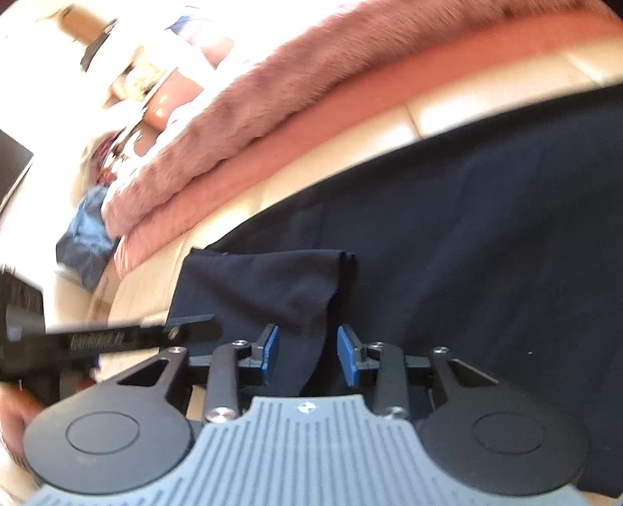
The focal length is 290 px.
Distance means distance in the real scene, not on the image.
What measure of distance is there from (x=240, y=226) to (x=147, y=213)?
392mm

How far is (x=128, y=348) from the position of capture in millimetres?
159

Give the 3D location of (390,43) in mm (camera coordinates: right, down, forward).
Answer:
(92, -251, 256)

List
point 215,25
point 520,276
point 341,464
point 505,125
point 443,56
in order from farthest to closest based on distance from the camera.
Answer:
point 215,25 > point 443,56 > point 505,125 > point 520,276 > point 341,464

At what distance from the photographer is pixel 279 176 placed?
345 millimetres

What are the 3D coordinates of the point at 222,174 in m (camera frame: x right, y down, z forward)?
(-0.139, -0.136, 0.432)

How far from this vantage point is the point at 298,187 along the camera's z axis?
303 millimetres

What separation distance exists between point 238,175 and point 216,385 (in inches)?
15.15

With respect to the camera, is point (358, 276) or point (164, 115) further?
point (164, 115)

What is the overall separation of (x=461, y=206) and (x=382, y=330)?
8.9cm

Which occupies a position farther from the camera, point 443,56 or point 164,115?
point 164,115

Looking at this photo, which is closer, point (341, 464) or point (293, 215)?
point (341, 464)

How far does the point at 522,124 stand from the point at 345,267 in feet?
0.55

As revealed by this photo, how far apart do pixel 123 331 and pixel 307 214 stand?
17.6 cm

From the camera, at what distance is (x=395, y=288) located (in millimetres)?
165

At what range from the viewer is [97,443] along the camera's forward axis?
1.46 inches

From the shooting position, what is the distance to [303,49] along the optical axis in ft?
0.96

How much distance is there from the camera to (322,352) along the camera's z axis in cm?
15.9

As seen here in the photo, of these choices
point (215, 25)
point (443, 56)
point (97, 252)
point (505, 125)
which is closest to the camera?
point (505, 125)

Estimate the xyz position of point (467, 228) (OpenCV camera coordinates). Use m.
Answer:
(0.090, -0.018, 0.149)

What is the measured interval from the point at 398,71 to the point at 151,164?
1.480 feet

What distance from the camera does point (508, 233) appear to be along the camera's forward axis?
0.427 feet

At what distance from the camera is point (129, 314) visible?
509 mm
